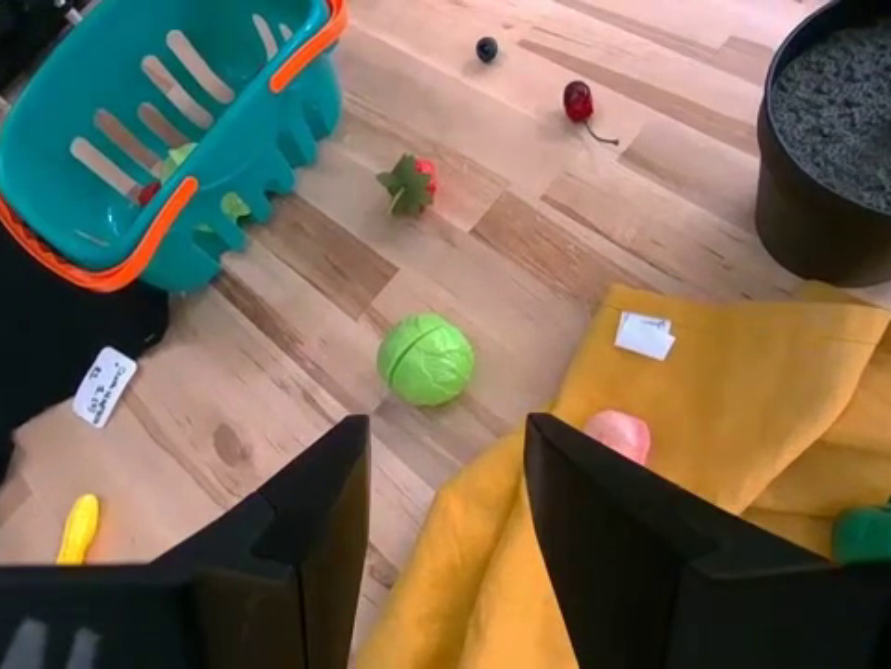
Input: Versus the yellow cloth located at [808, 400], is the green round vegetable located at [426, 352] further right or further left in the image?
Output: left
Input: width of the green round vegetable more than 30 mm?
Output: Yes
